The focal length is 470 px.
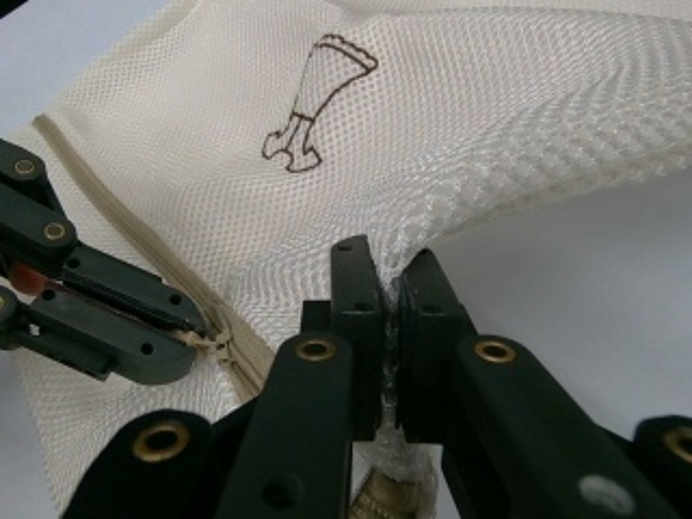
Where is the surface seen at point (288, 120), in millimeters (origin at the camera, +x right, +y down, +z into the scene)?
(-32, -77, 258)

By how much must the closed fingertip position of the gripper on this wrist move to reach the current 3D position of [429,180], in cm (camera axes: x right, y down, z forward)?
(1.6, -2.8, 1.4)

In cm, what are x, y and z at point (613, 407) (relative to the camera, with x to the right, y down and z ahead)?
(9.2, 5.1, 16.4)

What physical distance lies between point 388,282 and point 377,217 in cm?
3.6

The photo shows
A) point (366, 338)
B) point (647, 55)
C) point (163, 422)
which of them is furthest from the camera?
point (647, 55)

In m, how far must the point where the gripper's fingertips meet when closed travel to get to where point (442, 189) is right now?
0.031

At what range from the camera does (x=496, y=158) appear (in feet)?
0.396

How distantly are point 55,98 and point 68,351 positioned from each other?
0.287 m

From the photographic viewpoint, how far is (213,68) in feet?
0.983

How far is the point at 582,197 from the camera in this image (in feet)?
0.678

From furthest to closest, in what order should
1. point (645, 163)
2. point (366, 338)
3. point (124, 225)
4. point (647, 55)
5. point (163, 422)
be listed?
1. point (124, 225)
2. point (647, 55)
3. point (645, 163)
4. point (366, 338)
5. point (163, 422)

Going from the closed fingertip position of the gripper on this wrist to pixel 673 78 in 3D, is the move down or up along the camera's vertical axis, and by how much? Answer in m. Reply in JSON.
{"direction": "up", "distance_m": 0.058}

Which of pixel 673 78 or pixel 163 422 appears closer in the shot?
pixel 163 422

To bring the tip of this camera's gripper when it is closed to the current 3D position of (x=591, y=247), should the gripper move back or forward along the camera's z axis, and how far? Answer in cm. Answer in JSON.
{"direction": "forward", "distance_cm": 8.2}

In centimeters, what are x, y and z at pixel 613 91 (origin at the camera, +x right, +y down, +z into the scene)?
(7.7, -4.9, 13.7)

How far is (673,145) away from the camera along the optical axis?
0.402 ft

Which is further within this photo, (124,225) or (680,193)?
(124,225)

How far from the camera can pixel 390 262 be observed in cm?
10.6

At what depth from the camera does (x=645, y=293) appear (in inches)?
7.13

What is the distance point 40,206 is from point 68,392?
0.366 feet

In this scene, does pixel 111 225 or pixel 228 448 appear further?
pixel 111 225

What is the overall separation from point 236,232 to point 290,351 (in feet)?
0.544

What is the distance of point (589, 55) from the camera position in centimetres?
18.0

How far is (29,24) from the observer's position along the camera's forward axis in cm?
40.0

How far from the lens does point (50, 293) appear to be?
11.6 cm

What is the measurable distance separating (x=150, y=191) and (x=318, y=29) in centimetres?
13.6

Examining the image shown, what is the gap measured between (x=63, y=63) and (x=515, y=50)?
13.11 inches
